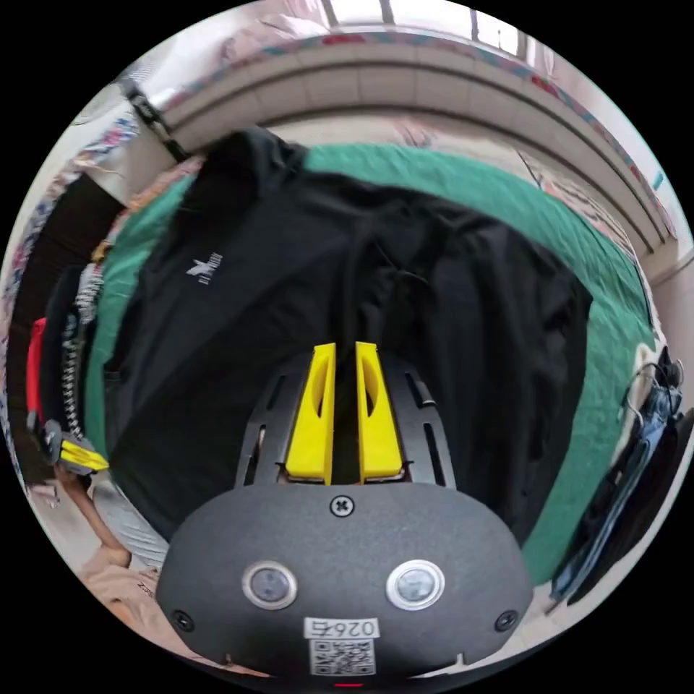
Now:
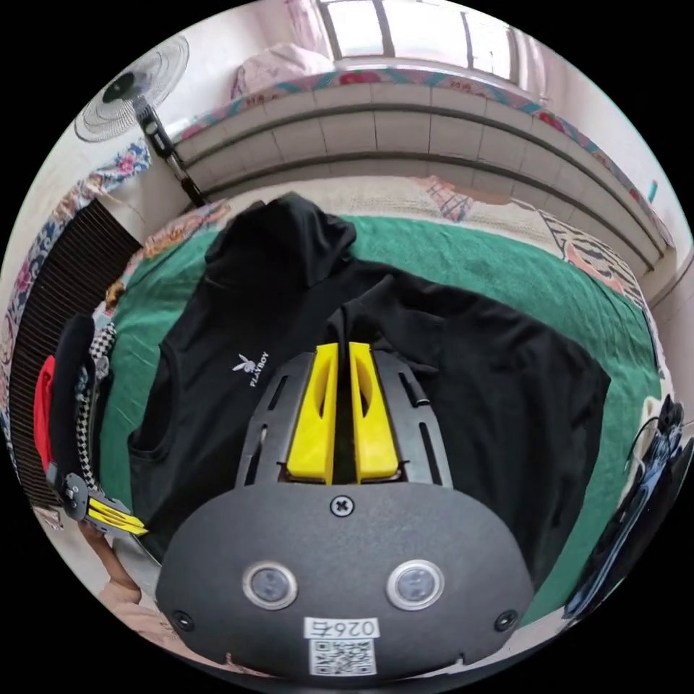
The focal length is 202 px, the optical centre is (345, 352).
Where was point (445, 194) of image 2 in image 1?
[414, 129]
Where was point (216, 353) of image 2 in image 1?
[181, 265]
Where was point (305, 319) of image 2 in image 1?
[255, 221]
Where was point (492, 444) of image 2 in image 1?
[439, 327]
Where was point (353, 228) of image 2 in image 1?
[306, 148]
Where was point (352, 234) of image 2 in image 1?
[304, 153]
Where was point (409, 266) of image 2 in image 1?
[357, 174]
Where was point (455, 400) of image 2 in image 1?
[391, 276]
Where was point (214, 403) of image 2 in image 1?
[173, 305]
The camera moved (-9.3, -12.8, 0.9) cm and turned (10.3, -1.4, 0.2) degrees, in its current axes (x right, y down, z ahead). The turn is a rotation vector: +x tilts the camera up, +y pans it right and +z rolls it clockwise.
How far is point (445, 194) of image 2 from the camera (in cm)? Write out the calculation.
Match in image 1: (414, 129)
Lens distortion: too large to triangulate
Depth ≈ 48.0 cm
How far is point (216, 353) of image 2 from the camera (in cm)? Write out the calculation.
Match in image 1: (181, 265)
Lens distortion: too large to triangulate
Depth ≈ 35.7 cm
